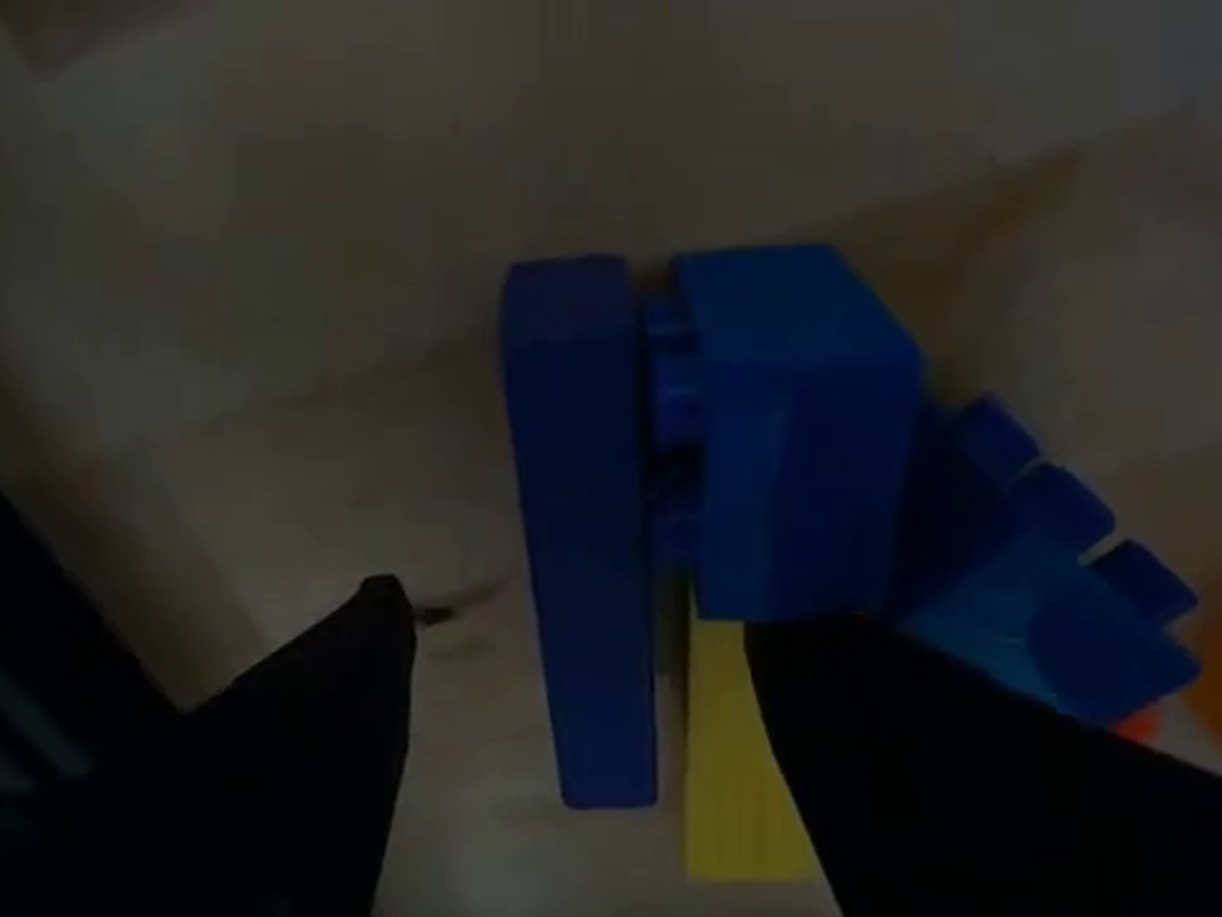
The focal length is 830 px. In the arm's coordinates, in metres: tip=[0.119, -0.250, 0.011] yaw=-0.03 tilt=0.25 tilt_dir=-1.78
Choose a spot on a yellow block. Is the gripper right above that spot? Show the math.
Yellow block: pixel (747, 836)
Where the gripper would land: (588, 609)
Gap right in the image ≈ 0.030 m
Gap up in the image ≈ -0.051 m
Image right, in the arm's axes = (cos(yaw), sin(yaw)) = (cos(-0.03), sin(-0.03)) = (1.000, -0.030)
Image up, in the arm's axes = (-sin(yaw), cos(yaw)) = (0.030, 1.000)
Move = gap right × image right + gap up × image up = 0.030 × (1.000, -0.030) + (-0.051) × (0.030, 1.000) = (0.028, -0.052) m
Goal = tip + move = (0.119, -0.250) + (0.028, -0.052) = (0.147, -0.302) m
Distance to move = √(0.028² + (-0.052)²) = 0.059 m
Lined up (within 0.02 m)? 0.059 ≥ 0.02, so no
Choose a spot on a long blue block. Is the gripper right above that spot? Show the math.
Long blue block: pixel (571, 327)
Where the gripper would land: (588, 609)
Gap right in the image ≈ -0.003 m
Gap up in the image ≈ 0.041 m
Image right, in the arm's axes = (cos(yaw), sin(yaw)) = (cos(-0.03), sin(-0.03)) = (1.000, -0.030)
Image up, in the arm's axes = (-sin(yaw), cos(yaw)) = (0.030, 1.000)
Move = gap right × image right + gap up × image up = -0.003 × (1.000, -0.030) + 0.041 × (0.030, 1.000) = (-0.002, 0.041) m
Goal = tip + move = (0.119, -0.250) + (-0.002, 0.041) = (0.117, -0.209) m
Distance to move = √((-0.002)² + 0.041²) = 0.041 m
Lined up (within 0.02 m)? 0.041 ≥ 0.02, so no
